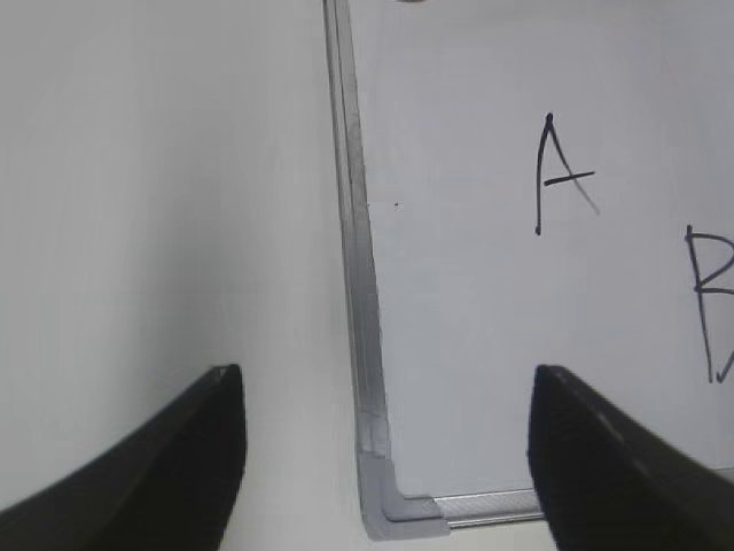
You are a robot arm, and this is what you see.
Is it the surface at column 133, row 365 or the surface at column 717, row 141 that's farther from the camera? The surface at column 717, row 141
Looking at this photo, what's the depth of the surface at column 516, row 167? (Unit: centimeters) 40.1 cm
Estimate depth: the surface at column 571, row 51. (Unit: centimeters) 43.5 cm
